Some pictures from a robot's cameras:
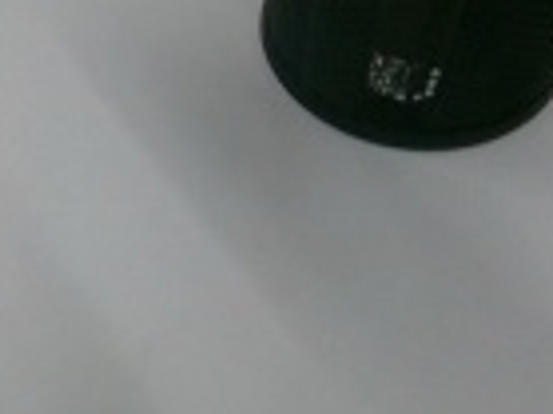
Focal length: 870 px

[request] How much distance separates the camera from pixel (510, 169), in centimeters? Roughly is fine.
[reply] Approximately 23 cm
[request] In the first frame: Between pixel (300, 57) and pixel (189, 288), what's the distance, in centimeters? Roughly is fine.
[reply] Approximately 7 cm
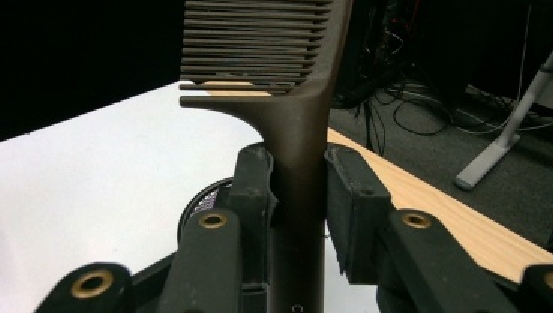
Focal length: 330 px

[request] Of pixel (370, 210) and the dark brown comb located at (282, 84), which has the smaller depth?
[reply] Pixel (370, 210)
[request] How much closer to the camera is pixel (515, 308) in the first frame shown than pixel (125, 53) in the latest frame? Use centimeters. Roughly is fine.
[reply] 57 cm
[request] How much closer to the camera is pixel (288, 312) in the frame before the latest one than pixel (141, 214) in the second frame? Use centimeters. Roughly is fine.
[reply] 13 cm
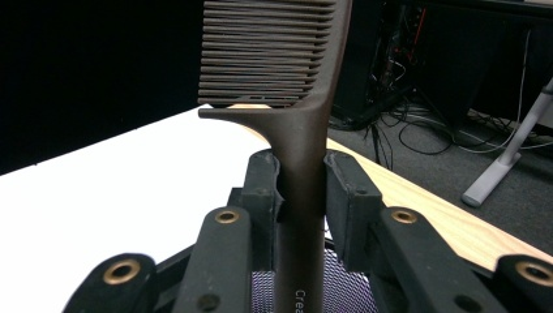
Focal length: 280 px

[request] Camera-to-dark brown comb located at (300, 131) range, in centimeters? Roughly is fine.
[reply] Approximately 9 cm
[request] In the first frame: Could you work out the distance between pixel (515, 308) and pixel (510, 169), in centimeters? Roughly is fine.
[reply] Approximately 4 cm
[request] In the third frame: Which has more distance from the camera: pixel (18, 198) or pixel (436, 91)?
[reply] Pixel (436, 91)
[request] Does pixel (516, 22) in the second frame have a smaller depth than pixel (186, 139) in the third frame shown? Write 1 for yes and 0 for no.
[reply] 0
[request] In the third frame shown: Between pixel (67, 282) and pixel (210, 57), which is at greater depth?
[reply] Pixel (67, 282)
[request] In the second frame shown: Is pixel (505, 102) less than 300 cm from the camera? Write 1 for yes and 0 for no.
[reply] 1
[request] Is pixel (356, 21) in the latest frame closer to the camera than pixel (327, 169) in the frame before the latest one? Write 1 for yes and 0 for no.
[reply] 0
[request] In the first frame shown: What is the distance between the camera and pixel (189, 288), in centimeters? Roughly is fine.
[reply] Approximately 21 cm
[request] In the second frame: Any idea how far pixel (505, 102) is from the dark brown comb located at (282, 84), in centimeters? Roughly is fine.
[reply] Approximately 191 cm
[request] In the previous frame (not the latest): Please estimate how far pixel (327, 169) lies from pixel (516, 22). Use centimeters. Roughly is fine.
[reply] Approximately 175 cm
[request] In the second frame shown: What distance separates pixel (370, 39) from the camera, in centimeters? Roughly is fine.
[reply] Approximately 164 cm
